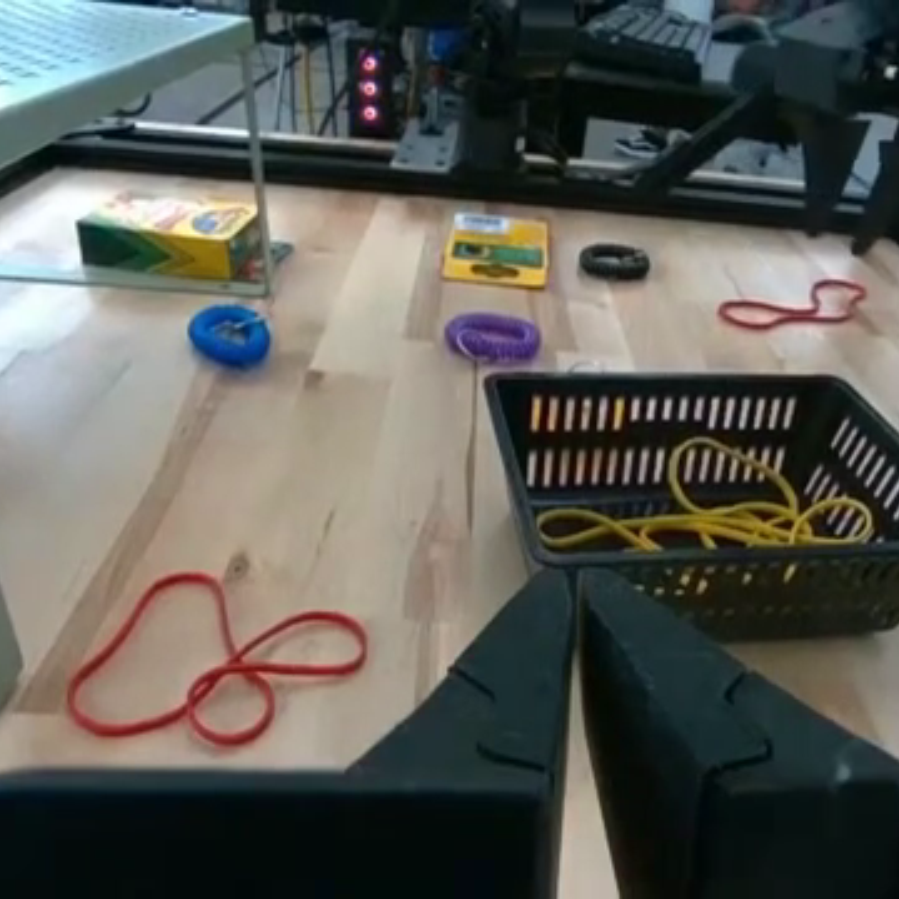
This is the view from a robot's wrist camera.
The left/right displacement of the basket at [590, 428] relative to the tool tip is twenty-six millimetres right.
From the hand's current position, the purple coil is to the left.
The camera depth at the basket is three hundred thirty-five millimetres.
Looking down the gripper's axis, the fingertips are behind the purple coil by three hundred sixty-three millimetres.
